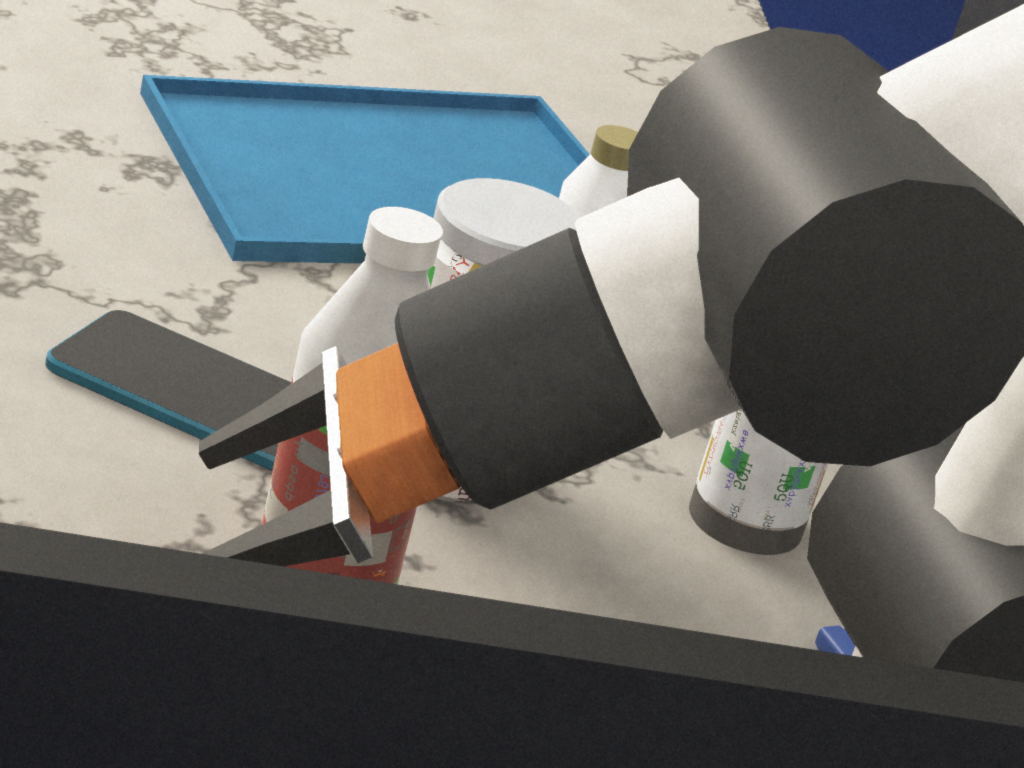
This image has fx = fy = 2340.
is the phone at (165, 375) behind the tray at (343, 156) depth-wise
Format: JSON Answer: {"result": false}
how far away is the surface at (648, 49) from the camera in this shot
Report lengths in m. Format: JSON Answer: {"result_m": 1.74}
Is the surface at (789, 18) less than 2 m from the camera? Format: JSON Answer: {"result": false}
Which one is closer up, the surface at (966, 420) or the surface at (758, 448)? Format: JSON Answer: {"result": "surface at (966, 420)"}
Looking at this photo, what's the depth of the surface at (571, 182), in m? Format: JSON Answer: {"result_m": 1.29}
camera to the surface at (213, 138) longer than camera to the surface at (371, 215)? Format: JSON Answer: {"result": true}
